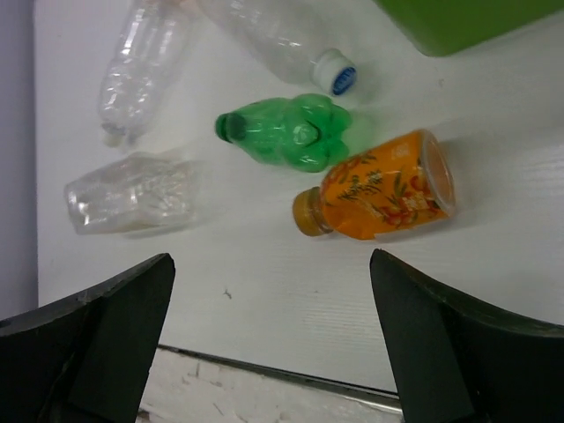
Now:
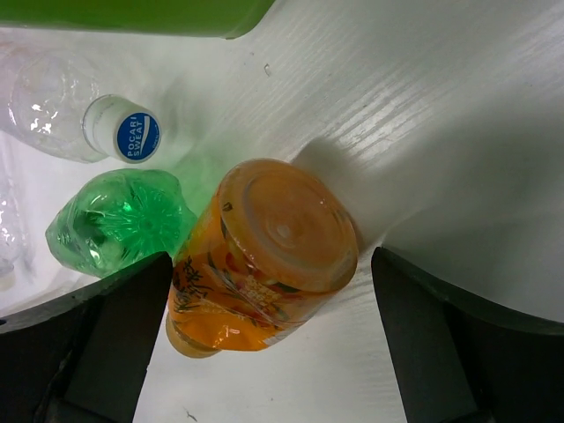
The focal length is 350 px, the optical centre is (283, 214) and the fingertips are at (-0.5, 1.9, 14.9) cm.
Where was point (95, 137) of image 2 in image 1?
[320, 72]
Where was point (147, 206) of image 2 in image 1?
[334, 127]
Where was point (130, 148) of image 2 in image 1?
[337, 86]
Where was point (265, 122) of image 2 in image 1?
[421, 112]
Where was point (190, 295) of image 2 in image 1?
[362, 191]
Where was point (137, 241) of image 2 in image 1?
[320, 143]
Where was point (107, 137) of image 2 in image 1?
[331, 74]
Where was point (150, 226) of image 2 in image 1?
[329, 138]
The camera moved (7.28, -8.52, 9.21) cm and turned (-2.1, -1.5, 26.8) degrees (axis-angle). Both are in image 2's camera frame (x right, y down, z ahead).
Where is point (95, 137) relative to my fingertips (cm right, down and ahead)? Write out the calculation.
In image 1: (320, 72)
Lens distortion: small
Without the rotation = (320, 72) rotated by (2.1, 1.5, -26.8) degrees = (257, 54)
Parallax in x = 257 - 95 = 162 px
Pixels from centre = 257 - 283 = -26 px
Depth = (focal length × move right - pixels from centre × move ahead) / parallax = (350 × 7.28 - (-26) × 9.21) / 162 = (2548 - (-239.46)) / 162 = 2787.46 / 162 = 17.2 cm
Right of the camera ≈ -9.4 cm
Down from the camera ≈ -3.8 cm
Offset = (right, down, depth) - fingertips = (-9.4, -3.8, 17.2) - (-0.5, 1.9, 14.9) = (-8.9, -5.7, 2.3) cm
Would closing now pinch that exact spot? no
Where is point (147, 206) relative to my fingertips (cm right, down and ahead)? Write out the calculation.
In image 1: (334, 127)
Lens distortion: small
Without the rotation = (334, 127) rotated by (2.1, 1.5, -26.8) degrees = (295, 97)
Parallax in x = 295 - 147 = 148 px
Pixels from centre = 295 - 283 = 12 px
Depth = (focal length × move right - pixels from centre × move ahead) / parallax = (350 × 7.28 - 12 × 9.21) / 148 = (2548 - 110.52) / 148 = 2437.48 / 148 = 16.5 cm
Right of the camera = (x - centre x) × depth / focal length = (147 - 283) × 16.5 / 350 = -6.4 cm
Down from the camera = (y - centre y) × depth / focal length = (206 - 214) × 16.5 / 350 = -0.4 cm
Offset = (right, down, depth) - fingertips = (-6.4, -0.4, 16.5) - (-0.5, 1.9, 14.9) = (-5.9, -2.3, 1.6) cm
Would closing now pinch that exact spot? no
